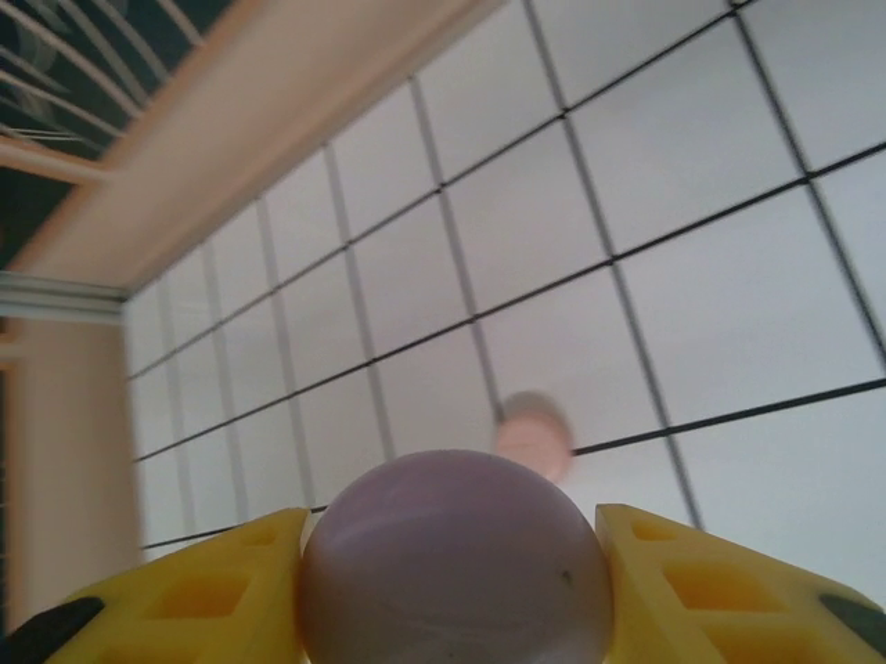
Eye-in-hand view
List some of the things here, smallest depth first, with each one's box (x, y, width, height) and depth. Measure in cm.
- pink round object: [299, 451, 313, 213]; 7.7 cm
- pink round object: [496, 412, 76, 71]; 31.6 cm

